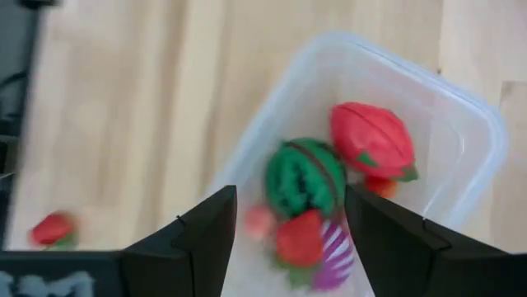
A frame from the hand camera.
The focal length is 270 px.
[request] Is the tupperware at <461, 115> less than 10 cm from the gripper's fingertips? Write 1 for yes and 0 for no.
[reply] 0
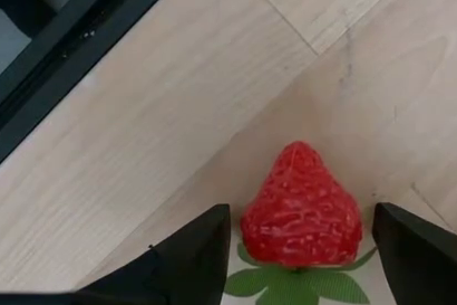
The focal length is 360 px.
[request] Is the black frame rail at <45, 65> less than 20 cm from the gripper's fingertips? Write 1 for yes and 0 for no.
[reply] 1
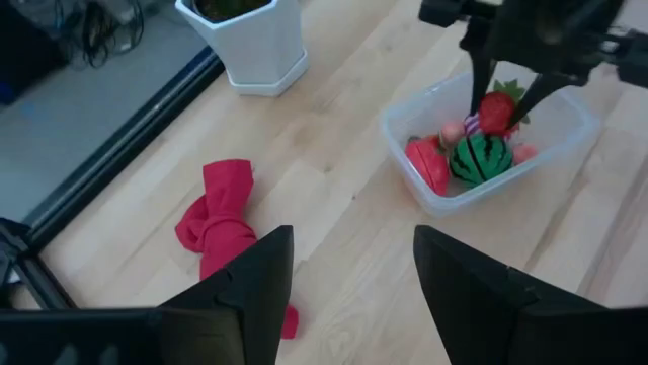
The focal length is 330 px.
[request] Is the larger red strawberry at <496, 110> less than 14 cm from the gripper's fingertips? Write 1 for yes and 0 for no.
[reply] 0
